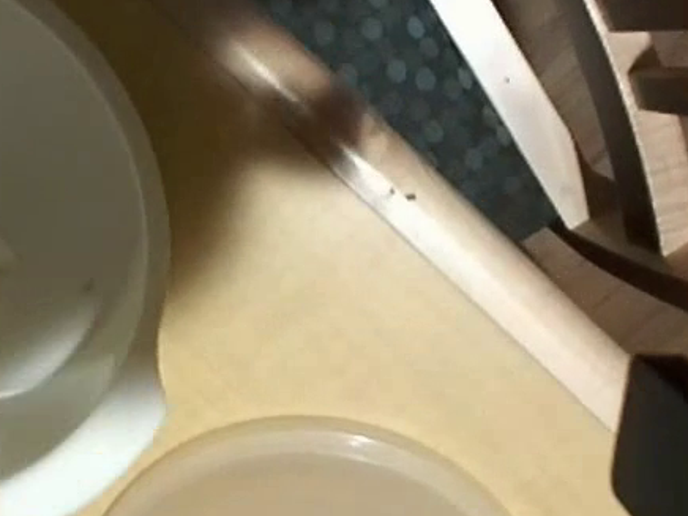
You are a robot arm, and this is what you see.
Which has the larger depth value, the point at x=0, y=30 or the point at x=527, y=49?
The point at x=527, y=49.
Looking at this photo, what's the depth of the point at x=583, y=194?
~0.840 meters.
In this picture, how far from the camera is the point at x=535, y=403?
~0.495 meters.
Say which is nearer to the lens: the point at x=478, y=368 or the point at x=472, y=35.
The point at x=478, y=368.
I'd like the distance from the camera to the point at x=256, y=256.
~0.473 meters.
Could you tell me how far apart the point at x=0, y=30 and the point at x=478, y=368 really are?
~0.233 meters.
